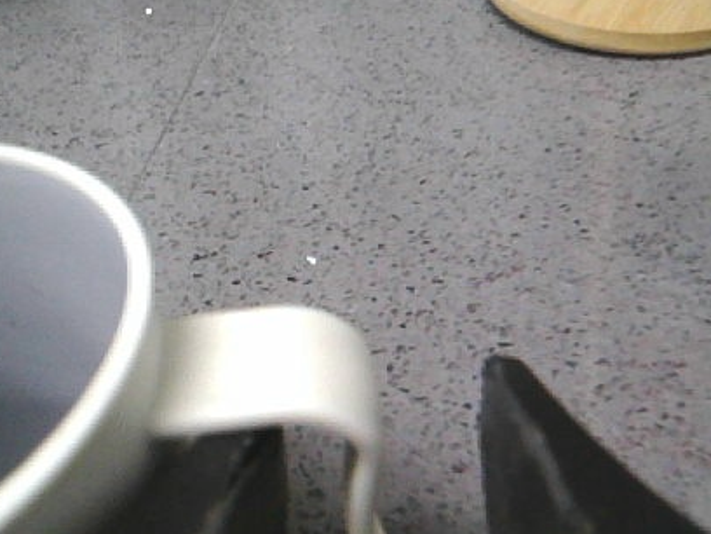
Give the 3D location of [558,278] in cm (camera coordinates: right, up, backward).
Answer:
(5.2, -0.3, -21.9)

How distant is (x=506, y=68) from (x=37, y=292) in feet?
0.758

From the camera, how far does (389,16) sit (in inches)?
13.75

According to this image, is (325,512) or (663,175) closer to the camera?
(325,512)

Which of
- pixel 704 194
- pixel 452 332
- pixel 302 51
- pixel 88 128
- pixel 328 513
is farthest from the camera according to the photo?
pixel 302 51

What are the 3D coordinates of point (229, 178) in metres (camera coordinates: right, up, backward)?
(-0.039, 0.027, -0.264)

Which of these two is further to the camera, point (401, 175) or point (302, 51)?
point (302, 51)

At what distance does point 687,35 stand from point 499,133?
3.34 inches

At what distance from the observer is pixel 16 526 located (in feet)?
0.224

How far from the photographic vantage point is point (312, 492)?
0.585 feet

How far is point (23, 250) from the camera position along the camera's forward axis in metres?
0.108

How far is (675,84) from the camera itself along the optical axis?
0.951ft

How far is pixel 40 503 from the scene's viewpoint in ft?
0.229

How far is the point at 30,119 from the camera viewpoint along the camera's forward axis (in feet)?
0.989

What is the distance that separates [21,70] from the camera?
0.332 meters

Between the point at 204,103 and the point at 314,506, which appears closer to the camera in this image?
the point at 314,506

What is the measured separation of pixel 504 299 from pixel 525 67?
12.6cm

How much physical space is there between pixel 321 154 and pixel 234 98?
0.170 ft

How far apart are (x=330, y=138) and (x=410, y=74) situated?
51 mm

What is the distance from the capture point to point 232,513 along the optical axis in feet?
0.300

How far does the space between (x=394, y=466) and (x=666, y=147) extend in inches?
5.65

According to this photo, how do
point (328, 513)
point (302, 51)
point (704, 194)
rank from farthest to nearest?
point (302, 51) → point (704, 194) → point (328, 513)

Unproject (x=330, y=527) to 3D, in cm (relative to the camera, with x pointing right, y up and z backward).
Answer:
(-0.5, -5.1, -17.2)
